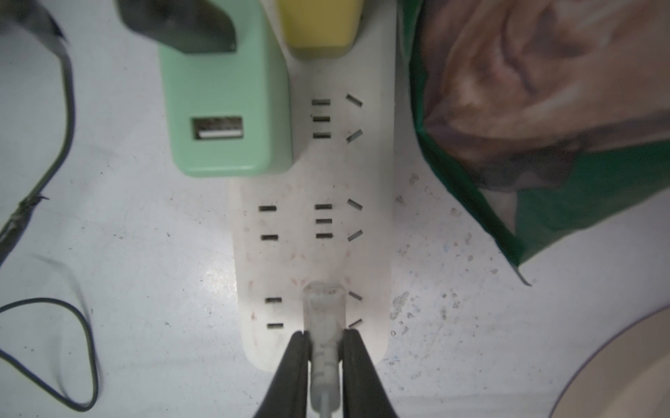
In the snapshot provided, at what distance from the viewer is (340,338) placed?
8.9 cm

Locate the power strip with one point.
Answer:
[290, 260]

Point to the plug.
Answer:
(324, 307)

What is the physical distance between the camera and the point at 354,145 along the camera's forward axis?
0.10 meters

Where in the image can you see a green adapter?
(224,108)

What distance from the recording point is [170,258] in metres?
0.14

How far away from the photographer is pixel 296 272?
111 millimetres

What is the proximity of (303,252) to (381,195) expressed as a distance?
0.143ft

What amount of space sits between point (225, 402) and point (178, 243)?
0.10 m

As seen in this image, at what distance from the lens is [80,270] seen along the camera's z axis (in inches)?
5.45

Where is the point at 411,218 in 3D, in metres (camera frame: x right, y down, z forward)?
(0.048, 0.005, 0.137)

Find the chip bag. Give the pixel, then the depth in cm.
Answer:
(543,108), 5.7 cm

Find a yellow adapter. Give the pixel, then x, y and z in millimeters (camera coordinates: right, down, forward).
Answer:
(319, 25), at (-3, -56, 77)

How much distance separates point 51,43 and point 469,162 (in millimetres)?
202

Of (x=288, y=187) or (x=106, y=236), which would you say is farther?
(x=106, y=236)

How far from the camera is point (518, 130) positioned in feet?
0.20

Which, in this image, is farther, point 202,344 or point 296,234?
point 202,344

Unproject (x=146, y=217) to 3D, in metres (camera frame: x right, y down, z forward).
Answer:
(-0.105, 0.005, 0.134)

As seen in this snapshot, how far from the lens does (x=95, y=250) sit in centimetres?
13.7

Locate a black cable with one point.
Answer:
(70, 108)

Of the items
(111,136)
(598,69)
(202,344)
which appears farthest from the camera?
(202,344)

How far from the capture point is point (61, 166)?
129 mm

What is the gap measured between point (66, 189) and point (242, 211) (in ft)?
0.36
